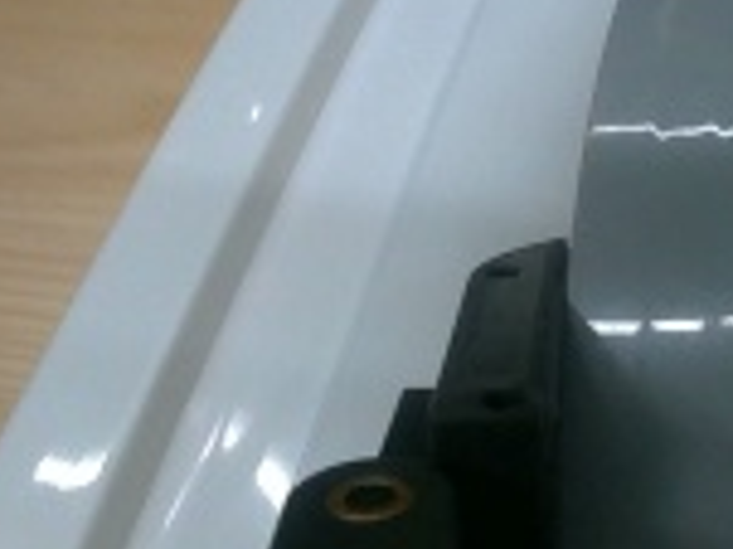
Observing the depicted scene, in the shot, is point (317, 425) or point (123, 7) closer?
point (317, 425)

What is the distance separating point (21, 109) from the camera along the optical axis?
8.84 inches

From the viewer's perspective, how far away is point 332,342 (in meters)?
0.177

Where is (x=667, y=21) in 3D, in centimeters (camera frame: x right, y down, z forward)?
(3.3, -2.8, 11.3)

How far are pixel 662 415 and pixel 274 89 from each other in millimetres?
130

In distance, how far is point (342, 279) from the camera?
183 millimetres

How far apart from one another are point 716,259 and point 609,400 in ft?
0.051

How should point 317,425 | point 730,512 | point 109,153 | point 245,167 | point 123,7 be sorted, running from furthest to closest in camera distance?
point 123,7 > point 109,153 > point 245,167 > point 317,425 > point 730,512

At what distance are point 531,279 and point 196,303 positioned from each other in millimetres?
93

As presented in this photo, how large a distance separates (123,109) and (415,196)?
6.5cm

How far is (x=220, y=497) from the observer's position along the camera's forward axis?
16.4 centimetres

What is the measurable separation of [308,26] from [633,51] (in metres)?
0.110

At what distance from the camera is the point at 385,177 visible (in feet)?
0.637

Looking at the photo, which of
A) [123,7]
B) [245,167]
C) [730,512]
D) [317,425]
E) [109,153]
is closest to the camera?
[730,512]

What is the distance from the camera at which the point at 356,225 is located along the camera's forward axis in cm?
18.9

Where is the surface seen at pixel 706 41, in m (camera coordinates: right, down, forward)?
(0.036, -0.025, 0.108)

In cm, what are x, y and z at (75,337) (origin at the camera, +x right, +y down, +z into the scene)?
(-4.4, 1.0, 17.7)

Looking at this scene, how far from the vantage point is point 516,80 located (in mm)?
201

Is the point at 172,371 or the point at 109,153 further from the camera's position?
the point at 109,153

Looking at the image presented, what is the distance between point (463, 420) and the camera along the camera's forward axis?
7.5cm

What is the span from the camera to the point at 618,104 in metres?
0.104

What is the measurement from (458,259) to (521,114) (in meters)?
0.034
